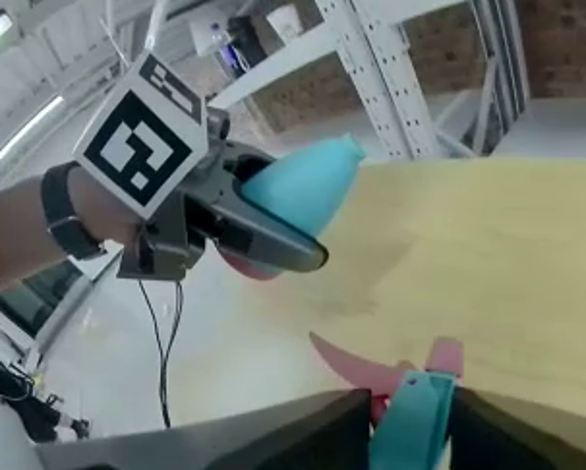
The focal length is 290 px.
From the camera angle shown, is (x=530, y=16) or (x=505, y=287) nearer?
(x=505, y=287)

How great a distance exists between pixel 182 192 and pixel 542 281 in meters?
0.309

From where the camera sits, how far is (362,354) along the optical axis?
11.54 inches

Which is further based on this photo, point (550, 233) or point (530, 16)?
point (530, 16)

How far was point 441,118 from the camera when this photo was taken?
867 millimetres

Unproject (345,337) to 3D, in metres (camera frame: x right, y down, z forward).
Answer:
(0.055, 0.119, 0.326)

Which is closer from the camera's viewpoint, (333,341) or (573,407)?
(573,407)

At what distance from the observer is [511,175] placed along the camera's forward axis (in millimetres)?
338

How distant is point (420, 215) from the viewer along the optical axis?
399 millimetres

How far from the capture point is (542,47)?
23.77 inches

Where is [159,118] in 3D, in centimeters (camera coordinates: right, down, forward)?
(-7.3, -6.0, 15.8)

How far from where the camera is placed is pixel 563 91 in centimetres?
62.2

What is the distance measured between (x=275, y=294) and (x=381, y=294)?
0.196 m

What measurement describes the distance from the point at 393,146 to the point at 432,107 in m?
0.600

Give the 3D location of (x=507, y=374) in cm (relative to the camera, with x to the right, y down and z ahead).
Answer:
(16.6, 11.7, 17.8)

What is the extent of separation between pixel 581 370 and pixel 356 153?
25.0 cm

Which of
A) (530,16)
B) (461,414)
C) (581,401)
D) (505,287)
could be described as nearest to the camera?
(461,414)

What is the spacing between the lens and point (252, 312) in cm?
48.5

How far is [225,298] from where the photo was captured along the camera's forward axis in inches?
22.72

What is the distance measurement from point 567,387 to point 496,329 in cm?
8.4

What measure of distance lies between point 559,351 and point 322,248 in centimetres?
21.3

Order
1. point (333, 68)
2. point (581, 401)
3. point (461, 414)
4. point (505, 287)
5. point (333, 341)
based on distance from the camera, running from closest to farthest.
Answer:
point (461, 414), point (581, 401), point (505, 287), point (333, 341), point (333, 68)

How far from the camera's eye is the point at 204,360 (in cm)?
47.6
